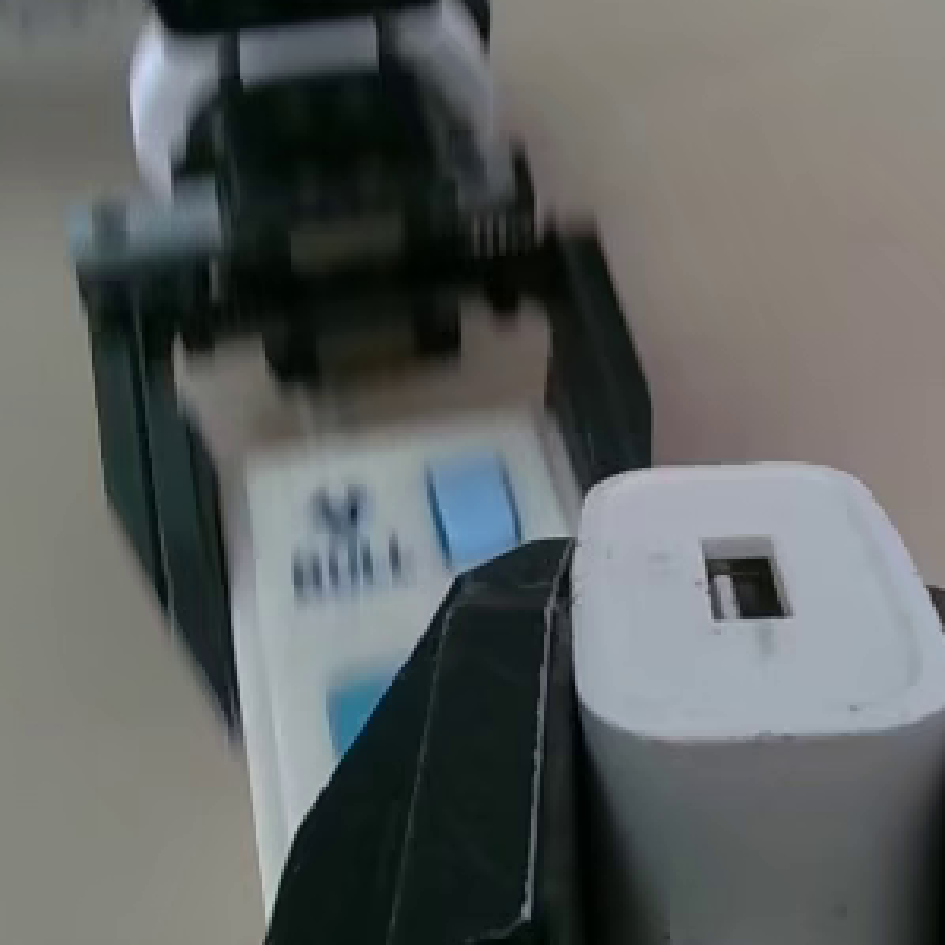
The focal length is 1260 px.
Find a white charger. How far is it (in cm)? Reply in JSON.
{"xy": [766, 687], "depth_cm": 7.1}
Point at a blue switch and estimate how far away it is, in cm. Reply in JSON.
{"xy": [466, 485], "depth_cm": 19.1}
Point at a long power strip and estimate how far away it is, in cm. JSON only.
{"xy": [368, 523], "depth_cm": 18.9}
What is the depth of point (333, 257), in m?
0.203
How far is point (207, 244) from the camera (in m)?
0.195
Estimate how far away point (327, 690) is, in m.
0.173
